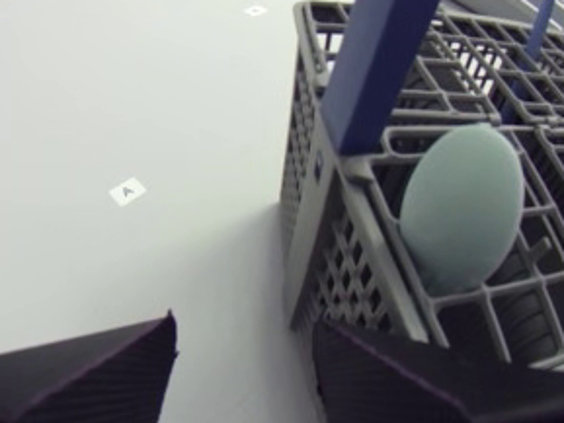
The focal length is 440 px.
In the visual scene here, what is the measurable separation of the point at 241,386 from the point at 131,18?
332 millimetres

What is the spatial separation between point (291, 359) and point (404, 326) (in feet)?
0.361

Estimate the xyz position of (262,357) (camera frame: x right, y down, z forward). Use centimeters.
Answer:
(-0.8, 6.7, 19.3)

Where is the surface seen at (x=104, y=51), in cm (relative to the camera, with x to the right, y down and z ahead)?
(-14.3, -13.2, 32.4)

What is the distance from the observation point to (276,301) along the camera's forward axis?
212mm

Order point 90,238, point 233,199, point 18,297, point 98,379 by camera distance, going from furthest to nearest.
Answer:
point 233,199
point 90,238
point 18,297
point 98,379

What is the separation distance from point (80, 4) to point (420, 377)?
1.467 feet

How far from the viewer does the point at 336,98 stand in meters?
0.123

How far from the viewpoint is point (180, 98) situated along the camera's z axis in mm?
295

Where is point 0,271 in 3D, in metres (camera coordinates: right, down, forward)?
(-0.149, 0.033, 0.201)

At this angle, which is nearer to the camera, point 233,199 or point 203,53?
point 233,199

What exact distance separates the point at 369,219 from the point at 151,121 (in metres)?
0.206

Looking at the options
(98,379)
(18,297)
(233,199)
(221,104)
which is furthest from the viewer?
(221,104)

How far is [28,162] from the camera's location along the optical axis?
247 mm

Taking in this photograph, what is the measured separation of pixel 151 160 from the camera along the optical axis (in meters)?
0.258

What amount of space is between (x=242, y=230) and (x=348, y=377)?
154mm

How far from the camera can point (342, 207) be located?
13.2 cm

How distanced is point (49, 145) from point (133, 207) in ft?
0.273

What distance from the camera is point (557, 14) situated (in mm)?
414

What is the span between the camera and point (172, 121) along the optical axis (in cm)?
28.0

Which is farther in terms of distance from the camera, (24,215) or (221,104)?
(221,104)

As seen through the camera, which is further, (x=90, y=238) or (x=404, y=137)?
(x=90, y=238)

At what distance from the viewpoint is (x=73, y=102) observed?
285mm
